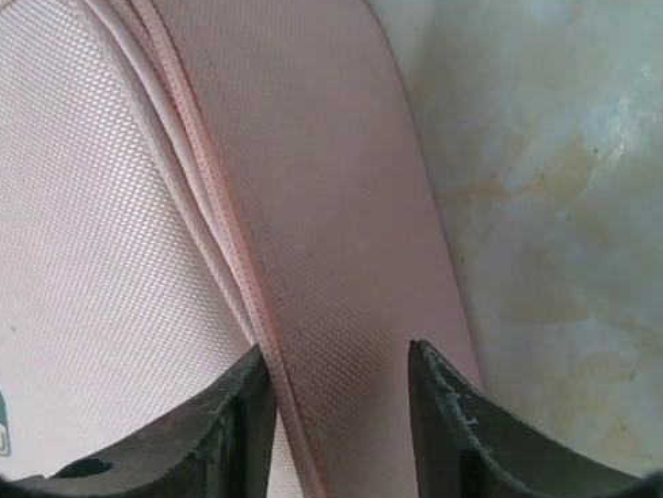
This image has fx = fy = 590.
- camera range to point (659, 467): 16.4 centimeters.
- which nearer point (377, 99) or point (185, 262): Point (185, 262).
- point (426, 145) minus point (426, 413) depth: 8.0 centimeters.
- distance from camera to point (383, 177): 16.5 centimeters.
